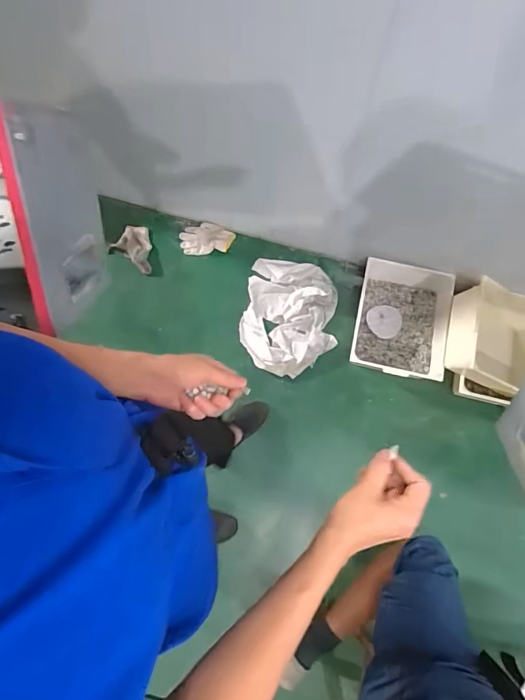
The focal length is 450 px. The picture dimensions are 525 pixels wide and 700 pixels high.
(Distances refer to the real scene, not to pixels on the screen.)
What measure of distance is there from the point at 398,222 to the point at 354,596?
1006 mm

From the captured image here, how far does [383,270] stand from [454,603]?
3.141 feet

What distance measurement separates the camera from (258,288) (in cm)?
150.4

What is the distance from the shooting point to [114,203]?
1.546 m

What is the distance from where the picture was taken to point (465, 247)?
1280 millimetres

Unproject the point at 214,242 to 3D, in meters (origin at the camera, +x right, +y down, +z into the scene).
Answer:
(-0.165, -0.371, 1.541)

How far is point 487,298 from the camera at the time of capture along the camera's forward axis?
4.315ft

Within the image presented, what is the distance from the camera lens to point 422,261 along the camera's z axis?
1386mm

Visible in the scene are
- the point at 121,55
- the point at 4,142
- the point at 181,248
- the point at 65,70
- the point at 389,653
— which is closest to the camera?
the point at 4,142

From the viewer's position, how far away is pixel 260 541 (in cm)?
137.8

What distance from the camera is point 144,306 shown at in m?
1.491

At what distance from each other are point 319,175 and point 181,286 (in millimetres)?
609

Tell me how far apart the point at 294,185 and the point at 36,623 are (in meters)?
1.215

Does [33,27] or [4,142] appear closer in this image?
[4,142]

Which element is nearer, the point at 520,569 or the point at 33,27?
the point at 33,27

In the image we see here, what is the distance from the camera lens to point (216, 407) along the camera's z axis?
515mm

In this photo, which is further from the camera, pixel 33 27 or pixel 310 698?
pixel 310 698

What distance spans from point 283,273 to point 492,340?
0.689 metres

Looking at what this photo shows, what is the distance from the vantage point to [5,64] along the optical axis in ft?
3.685

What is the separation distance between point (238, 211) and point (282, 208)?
0.528 ft

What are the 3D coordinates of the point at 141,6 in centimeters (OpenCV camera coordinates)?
(-23.2, -66.2, 85.7)

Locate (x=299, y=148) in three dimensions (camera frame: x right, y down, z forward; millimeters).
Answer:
(92, -498, 1101)

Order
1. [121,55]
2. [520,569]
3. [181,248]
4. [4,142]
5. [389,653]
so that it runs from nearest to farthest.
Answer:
[4,142], [389,653], [121,55], [520,569], [181,248]
